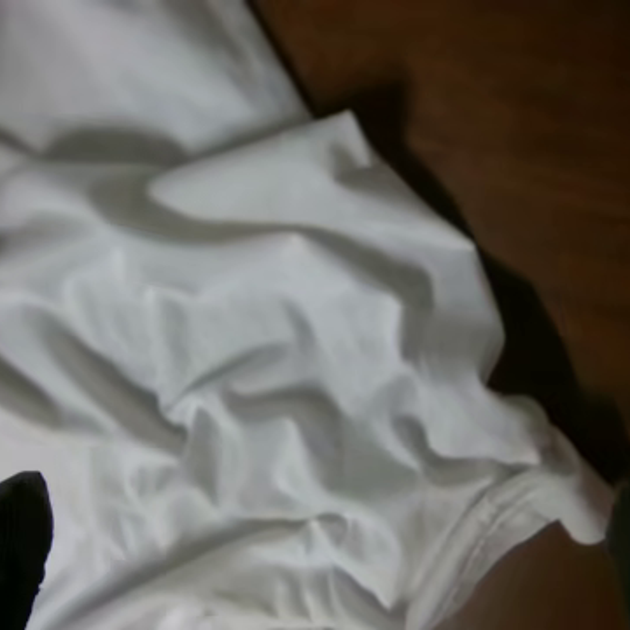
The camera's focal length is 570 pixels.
left or right from the fingertips to the white cloth at column 149, row 305 = left
camera-to-white cloth at column 149, row 305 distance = 9.8 inches
